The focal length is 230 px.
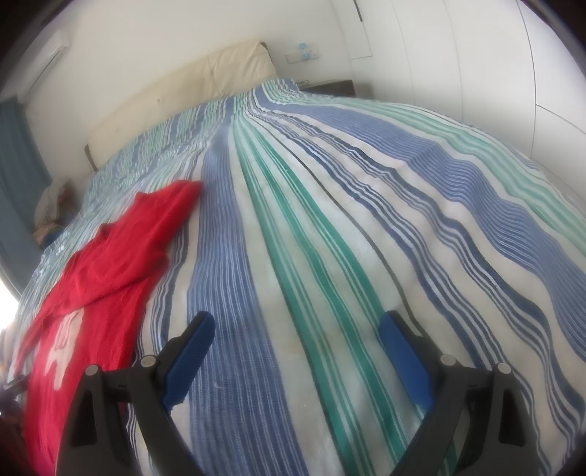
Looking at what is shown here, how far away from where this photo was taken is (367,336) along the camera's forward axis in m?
0.098

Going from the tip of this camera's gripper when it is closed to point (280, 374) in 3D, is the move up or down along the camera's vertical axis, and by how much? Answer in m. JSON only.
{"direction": "down", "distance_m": 0.021}

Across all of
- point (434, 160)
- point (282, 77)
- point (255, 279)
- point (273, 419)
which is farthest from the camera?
point (282, 77)

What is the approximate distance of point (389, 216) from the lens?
0.142 metres

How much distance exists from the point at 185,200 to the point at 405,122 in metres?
0.289

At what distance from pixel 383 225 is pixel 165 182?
15.24 inches

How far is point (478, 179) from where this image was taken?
0.134 meters

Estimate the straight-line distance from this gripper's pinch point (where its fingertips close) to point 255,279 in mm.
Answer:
36

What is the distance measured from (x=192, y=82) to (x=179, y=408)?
168.5 cm

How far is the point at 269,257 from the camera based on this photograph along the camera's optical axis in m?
0.152

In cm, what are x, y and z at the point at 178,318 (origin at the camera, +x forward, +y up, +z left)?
(13.7, -4.6, 8.1)

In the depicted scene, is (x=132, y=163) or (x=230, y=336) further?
(x=132, y=163)

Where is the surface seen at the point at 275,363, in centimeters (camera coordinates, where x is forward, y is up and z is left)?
(10.1, -5.4, 1.0)

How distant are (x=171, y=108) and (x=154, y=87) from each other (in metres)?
0.255

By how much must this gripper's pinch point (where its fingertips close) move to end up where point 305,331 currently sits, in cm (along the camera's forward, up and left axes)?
(-2.1, -0.3, -0.3)

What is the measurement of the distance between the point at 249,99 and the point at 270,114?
2.309ft

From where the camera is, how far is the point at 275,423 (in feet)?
0.262

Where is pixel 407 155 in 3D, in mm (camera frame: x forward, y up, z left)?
(182, 91, -104)

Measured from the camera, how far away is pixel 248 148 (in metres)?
0.327

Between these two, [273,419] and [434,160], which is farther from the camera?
[434,160]

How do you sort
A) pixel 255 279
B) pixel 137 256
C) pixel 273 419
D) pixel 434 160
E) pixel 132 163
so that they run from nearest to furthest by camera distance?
pixel 273 419 < pixel 255 279 < pixel 434 160 < pixel 137 256 < pixel 132 163

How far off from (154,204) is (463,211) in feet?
1.174

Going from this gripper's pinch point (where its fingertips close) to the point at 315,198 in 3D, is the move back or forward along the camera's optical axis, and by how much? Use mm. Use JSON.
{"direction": "forward", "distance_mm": 52}

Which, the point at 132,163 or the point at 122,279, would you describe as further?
the point at 132,163

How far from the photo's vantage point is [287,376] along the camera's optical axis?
0.095 m

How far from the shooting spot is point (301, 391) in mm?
88

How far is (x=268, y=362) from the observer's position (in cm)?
10.2
